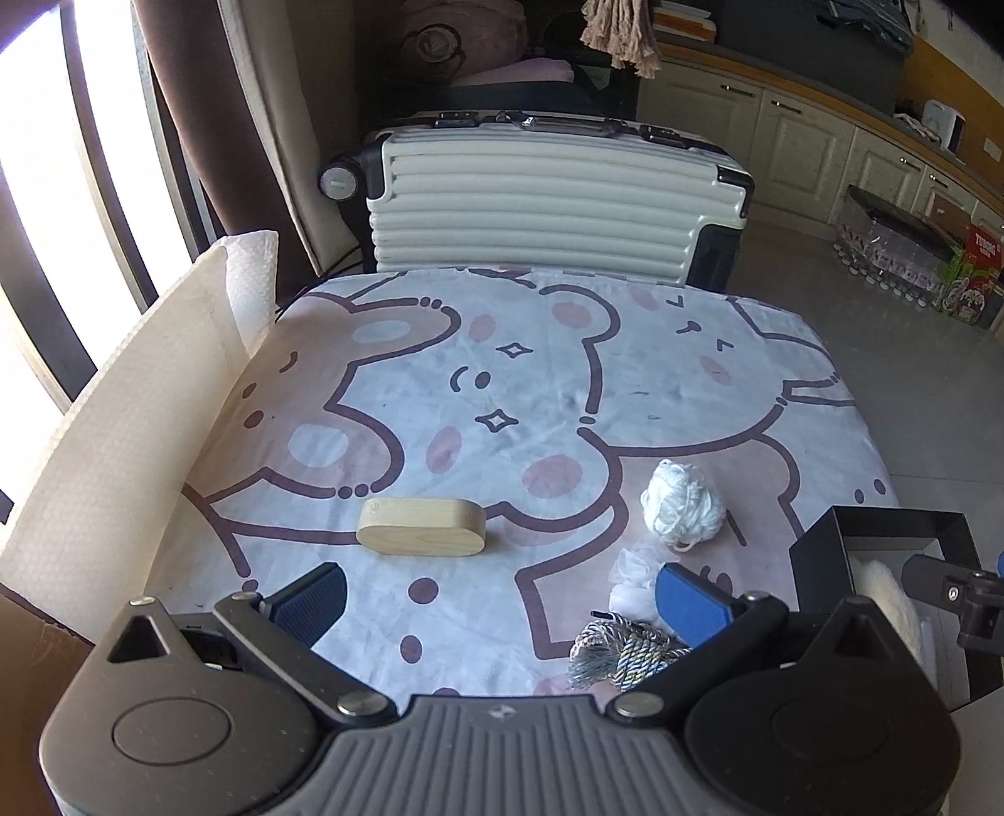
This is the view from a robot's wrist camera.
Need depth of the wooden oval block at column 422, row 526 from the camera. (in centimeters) 30.6 centimeters
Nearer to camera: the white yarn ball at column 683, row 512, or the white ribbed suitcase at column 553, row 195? the white yarn ball
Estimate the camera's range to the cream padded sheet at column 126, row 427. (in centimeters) 29.4 centimeters
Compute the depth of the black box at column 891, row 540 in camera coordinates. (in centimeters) 31.2 centimeters
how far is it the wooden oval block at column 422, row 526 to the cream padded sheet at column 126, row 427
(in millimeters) 266 millimeters
